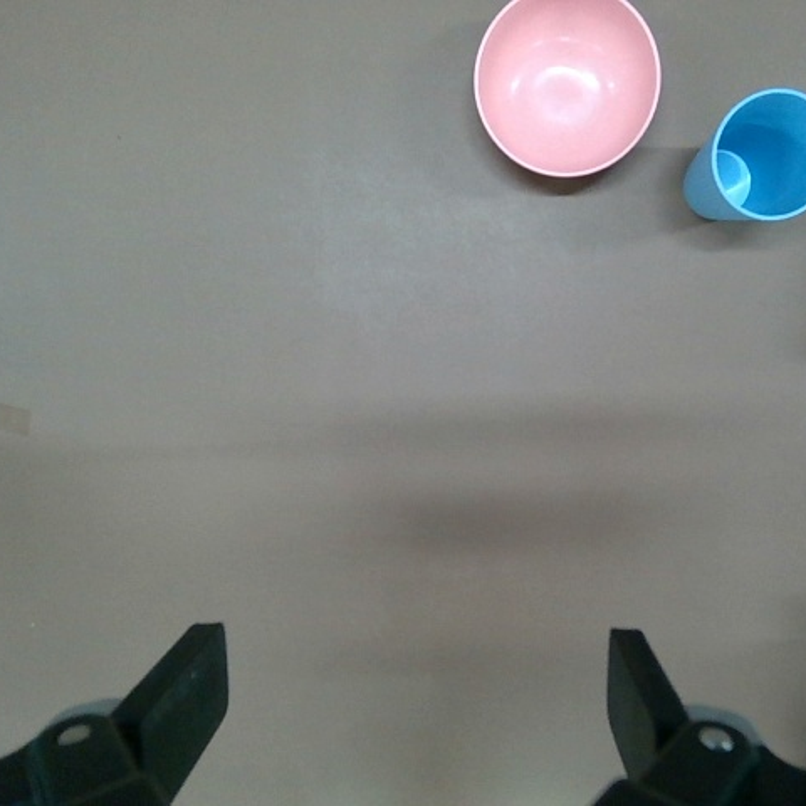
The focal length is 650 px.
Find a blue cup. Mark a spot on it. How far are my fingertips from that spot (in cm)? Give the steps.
Where the fingertips would meet: pixel (423, 642), depth ≈ 16.4 cm
Blue cup: pixel (766, 167), depth ≈ 49.4 cm
Forward = object depth − fingertip depth = 49.4 − 16.4 = 33.0 cm
Right of the fingertips ≈ 24.1 cm
Down from the fingertips ≈ -24.3 cm
Total distance = √(forward² + right² + down²) = √(33.0² + 24.1² + (-24.3)²) = 47.5 cm
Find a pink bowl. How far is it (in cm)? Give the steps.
Pixel: (568, 68)
Opposite edges: (476, 88), (659, 88)
Size in pixels = 659 − 476 = 183 px
Actual size ≈ 13.4 cm
Distance = focal length × actual size ÷ size in pixels = 650 × 13.4 ÷ 183 = 47.6 cm
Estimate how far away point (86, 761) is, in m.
0.099
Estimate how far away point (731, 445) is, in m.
0.561
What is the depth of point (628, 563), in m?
0.579
